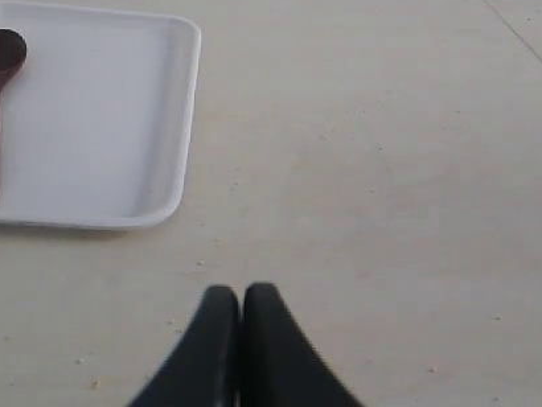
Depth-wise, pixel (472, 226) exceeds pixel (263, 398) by 12.6 inches.
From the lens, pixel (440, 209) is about 16.3 inches away.
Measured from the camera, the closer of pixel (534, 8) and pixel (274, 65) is pixel (274, 65).
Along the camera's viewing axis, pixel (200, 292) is 13.4 inches out.
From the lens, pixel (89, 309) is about 12.7 inches away.
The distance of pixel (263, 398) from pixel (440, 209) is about 13.6 inches.
